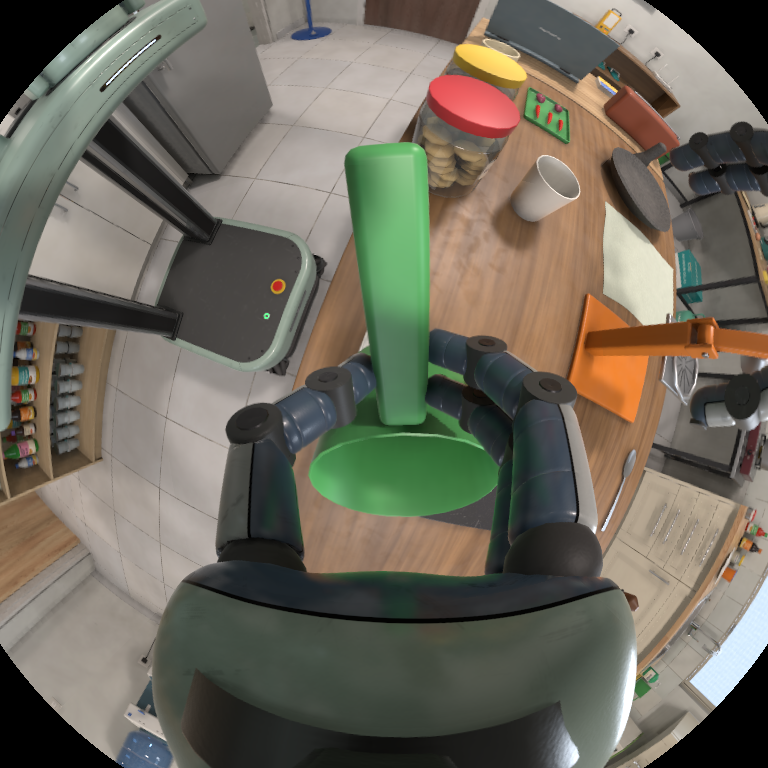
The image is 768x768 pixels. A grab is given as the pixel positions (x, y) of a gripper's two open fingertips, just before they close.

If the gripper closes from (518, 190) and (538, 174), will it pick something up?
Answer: Yes

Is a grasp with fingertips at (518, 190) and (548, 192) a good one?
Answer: Yes

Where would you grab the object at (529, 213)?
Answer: [[520, 169], [556, 215]]

